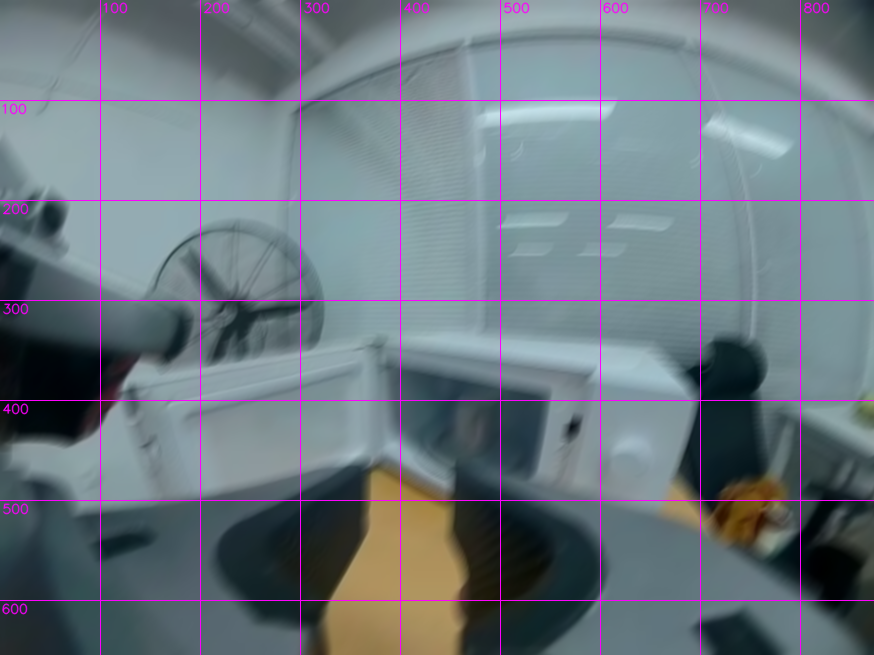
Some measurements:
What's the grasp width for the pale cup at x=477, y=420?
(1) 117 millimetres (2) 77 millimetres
(2)
